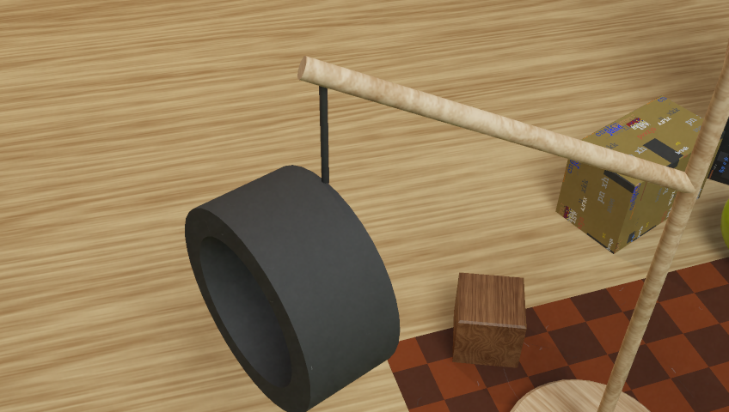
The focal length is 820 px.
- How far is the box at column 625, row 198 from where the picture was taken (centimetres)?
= 66.3
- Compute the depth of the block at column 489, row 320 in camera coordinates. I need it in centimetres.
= 58.3
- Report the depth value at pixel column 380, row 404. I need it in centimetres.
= 58.8
